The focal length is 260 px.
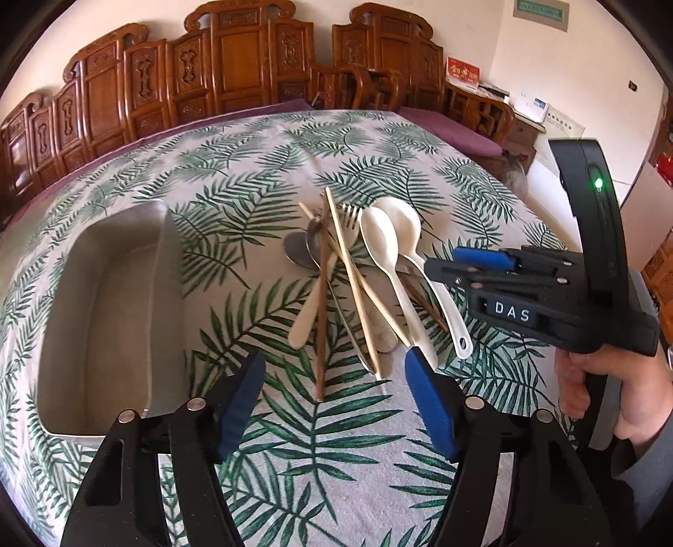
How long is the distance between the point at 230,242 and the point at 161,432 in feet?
0.66

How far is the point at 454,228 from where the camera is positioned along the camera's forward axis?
280 mm

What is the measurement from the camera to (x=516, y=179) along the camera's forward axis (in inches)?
50.14

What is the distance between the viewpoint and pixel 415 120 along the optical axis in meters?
0.87

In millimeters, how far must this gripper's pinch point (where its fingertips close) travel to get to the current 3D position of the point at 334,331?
57

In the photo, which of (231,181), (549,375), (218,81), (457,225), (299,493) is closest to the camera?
(299,493)

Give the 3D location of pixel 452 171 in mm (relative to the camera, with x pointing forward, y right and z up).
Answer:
(388, 204, 201)

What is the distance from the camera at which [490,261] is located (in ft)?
0.59

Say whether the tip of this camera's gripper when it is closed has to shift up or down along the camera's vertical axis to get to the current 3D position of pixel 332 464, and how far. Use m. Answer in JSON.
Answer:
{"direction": "down", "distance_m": 0.073}

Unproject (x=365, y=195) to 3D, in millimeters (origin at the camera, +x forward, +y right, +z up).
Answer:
(302, 36, 112)

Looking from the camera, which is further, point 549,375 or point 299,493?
point 549,375

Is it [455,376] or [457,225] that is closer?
[455,376]

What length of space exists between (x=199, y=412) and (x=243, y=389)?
2.1 centimetres

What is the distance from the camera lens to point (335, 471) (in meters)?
0.13

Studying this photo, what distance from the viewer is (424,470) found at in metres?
0.13

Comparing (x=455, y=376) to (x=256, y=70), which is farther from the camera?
(x=256, y=70)

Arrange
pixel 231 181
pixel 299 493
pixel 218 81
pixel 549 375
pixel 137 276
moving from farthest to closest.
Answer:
pixel 218 81 > pixel 231 181 > pixel 137 276 > pixel 549 375 > pixel 299 493

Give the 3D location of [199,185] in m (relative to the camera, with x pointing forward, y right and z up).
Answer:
(0.301, -0.188, 0.139)

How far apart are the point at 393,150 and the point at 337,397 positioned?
0.41m

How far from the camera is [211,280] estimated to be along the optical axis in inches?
8.12

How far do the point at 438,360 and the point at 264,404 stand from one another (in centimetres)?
12.7

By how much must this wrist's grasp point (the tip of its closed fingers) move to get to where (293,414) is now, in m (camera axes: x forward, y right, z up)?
(0.018, -0.027, -0.046)

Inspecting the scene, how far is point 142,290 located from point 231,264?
9.1 cm

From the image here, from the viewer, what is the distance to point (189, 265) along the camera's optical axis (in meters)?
0.21

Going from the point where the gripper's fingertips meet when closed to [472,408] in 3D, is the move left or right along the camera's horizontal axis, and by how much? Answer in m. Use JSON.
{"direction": "right", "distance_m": 0.045}

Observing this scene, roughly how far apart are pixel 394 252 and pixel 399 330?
0.251 ft

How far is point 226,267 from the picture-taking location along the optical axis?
0.22m
